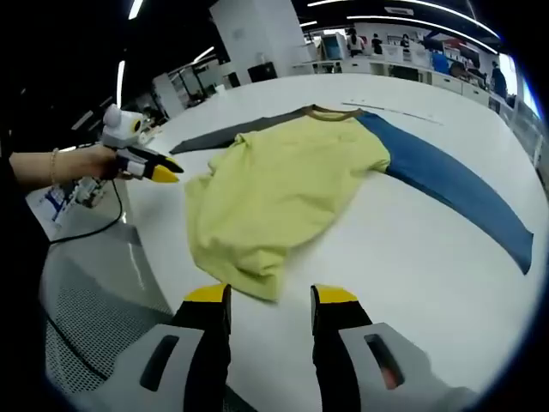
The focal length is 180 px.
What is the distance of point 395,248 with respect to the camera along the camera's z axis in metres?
0.14

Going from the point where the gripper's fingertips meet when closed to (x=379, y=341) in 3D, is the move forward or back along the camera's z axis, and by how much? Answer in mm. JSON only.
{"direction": "back", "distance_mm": 82}

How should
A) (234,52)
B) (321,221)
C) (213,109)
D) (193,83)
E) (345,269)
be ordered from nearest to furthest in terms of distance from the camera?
(345,269) < (321,221) < (213,109) < (234,52) < (193,83)

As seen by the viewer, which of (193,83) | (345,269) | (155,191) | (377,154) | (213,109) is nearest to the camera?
(345,269)

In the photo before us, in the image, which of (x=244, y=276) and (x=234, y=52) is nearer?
(x=244, y=276)

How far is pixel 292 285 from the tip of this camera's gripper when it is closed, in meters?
0.03

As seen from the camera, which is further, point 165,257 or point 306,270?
point 165,257

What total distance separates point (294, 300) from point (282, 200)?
0.394 ft

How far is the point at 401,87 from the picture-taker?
0.47 metres

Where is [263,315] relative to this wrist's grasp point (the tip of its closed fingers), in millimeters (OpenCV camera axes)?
(-18, 40, 12)

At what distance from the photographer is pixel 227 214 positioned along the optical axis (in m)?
0.22

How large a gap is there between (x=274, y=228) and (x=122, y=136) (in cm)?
30.2

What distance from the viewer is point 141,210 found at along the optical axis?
34.6 cm

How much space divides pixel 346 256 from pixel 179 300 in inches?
7.35

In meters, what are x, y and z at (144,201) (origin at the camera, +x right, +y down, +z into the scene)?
(-0.313, -0.013, 0.372)

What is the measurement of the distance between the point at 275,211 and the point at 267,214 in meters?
0.01

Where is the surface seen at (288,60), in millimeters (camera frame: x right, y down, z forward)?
(280, -2307, 2181)

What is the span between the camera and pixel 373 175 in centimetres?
21.1

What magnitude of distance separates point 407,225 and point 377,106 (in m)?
0.38

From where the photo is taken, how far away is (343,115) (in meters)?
0.34

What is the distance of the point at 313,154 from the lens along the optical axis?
0.877ft

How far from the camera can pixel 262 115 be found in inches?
19.64

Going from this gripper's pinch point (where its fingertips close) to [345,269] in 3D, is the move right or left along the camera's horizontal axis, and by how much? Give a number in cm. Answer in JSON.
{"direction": "right", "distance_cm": 5.5}

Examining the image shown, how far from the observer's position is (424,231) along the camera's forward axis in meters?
0.14

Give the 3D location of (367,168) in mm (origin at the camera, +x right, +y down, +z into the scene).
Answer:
(126, -49, 210)

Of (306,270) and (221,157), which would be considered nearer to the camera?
(306,270)

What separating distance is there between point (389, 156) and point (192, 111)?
1394 millimetres
